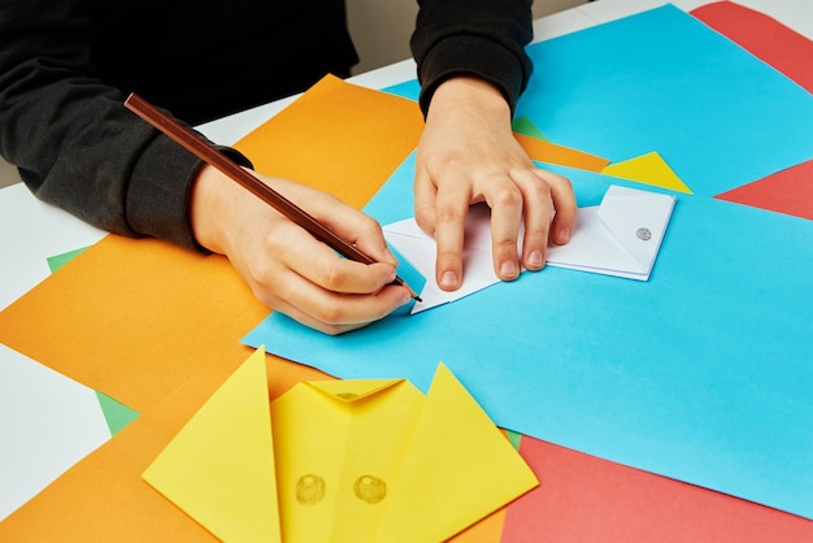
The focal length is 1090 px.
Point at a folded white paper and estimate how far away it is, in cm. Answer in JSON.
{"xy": [587, 247], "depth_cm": 55.4}
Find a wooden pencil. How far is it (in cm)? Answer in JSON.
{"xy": [247, 181], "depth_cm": 49.2}
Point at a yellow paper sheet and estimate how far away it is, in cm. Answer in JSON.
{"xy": [343, 459], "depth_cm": 46.6}
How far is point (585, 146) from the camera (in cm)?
63.1
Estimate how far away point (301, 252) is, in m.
0.517
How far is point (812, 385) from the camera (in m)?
0.486
